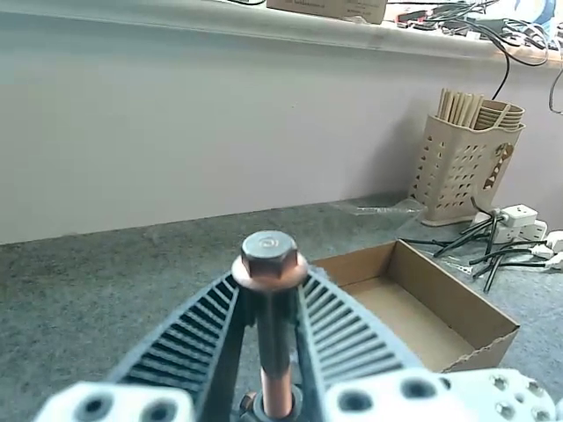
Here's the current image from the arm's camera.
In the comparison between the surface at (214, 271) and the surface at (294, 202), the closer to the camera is the surface at (214, 271).
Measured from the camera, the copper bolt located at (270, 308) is 0.120 m away.
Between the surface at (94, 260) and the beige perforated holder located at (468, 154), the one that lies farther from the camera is the beige perforated holder located at (468, 154).
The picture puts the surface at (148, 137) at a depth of 0.470 m.
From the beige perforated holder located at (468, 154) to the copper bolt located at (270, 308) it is 0.560 m.
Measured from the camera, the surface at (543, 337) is 0.425 m away.
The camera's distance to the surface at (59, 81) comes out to 0.403 m.
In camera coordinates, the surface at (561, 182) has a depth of 0.958 m.
